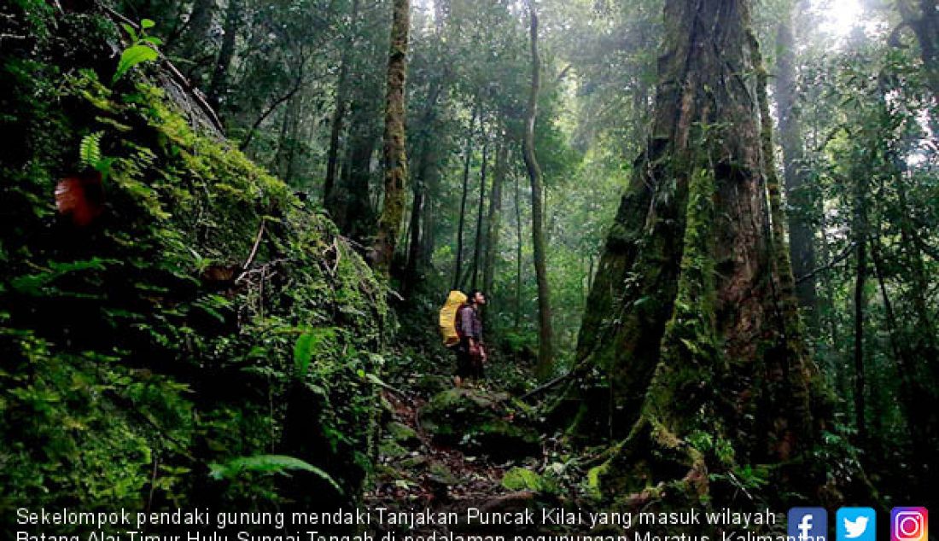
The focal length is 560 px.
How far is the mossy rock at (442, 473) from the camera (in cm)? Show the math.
Endpoints: (427, 469), (458, 482)
Real span ≈ 36.8 cm
Span in the image = √((458 - 427)² + (482 - 469)²) = 34 px
Depth = focal length × real span / span in the image = 560 × 36.8 / 34 = 606.1 cm
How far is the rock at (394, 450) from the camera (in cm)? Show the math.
Endpoints: (378, 454), (409, 450)
Real span ≈ 36.0 cm
Span in the image = √((409 - 378)² + (454 - 450)²) = 31 px
Depth = focal length × real span / span in the image = 560 × 36.0 / 31 = 650.3 cm
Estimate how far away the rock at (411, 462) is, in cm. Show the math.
Endpoints: (399, 464), (426, 459)
Real span ≈ 30.8 cm
Span in the image = √((426 - 399)² + (464 - 459)²) = 27 px
Depth = focal length × real span / span in the image = 560 × 30.8 / 27 = 638.8 cm
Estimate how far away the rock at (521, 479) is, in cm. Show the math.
Endpoints: (501, 478), (541, 480)
Real span ≈ 38.9 cm
Span in the image = √((541 - 501)² + (480 - 478)²) = 40 px
Depth = focal length × real span / span in the image = 560 × 38.9 / 40 = 544.6 cm
